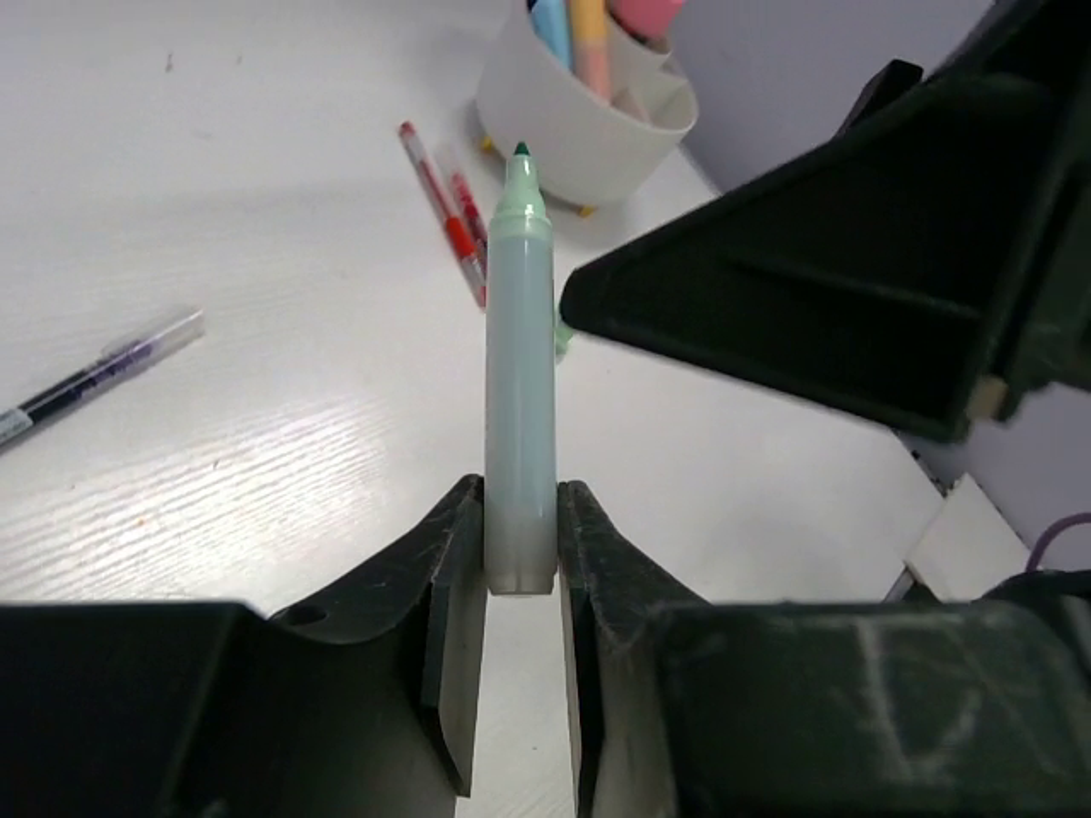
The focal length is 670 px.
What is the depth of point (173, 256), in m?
0.313
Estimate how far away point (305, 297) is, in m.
0.342
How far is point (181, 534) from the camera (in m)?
0.256
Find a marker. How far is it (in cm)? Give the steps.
Location: (520, 413)
Endpoints: (486, 368), (553, 368)
Span in the image = 553 − 486 = 67 px
Actual span ≈ 1.3 cm
Depth = focal length × actual span / span in the image = 670 × 1.3 / 67 = 13.0 cm
